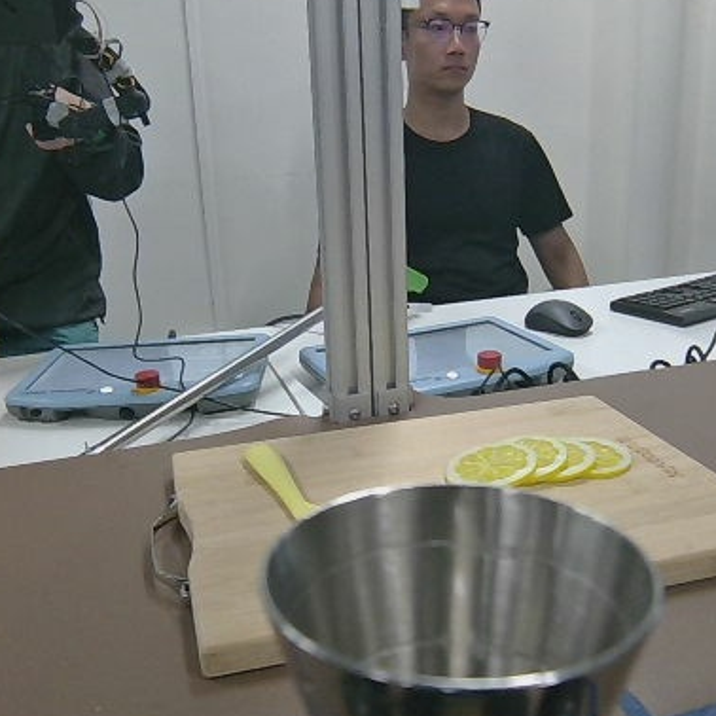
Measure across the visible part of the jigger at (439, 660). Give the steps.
Actual size ≈ 4.6 cm
Endpoints: (286, 660), (631, 660)
Size in the image = 631 - 286 = 345 px
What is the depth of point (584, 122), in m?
2.807
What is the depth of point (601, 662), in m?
0.112
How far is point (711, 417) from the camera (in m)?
0.690
